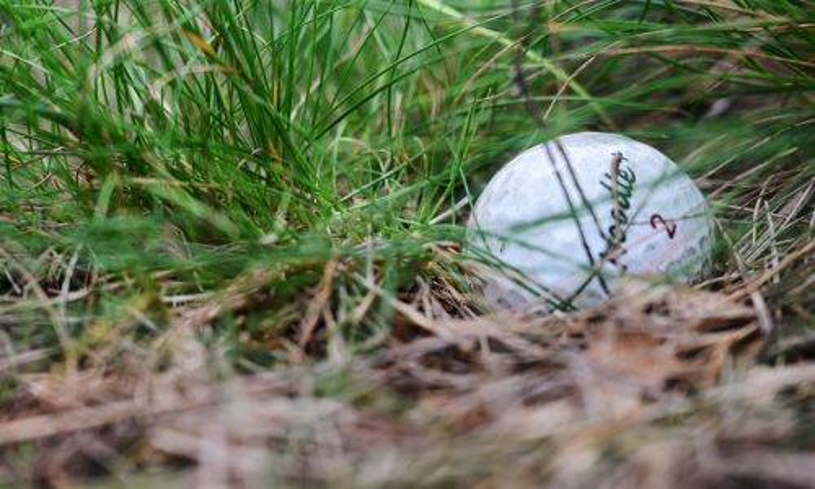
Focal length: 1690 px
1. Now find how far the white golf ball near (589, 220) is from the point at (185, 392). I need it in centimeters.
7.9cm or so.
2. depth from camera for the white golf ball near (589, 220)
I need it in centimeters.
Its depth is about 29.7cm.
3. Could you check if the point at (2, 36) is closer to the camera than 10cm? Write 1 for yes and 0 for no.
0
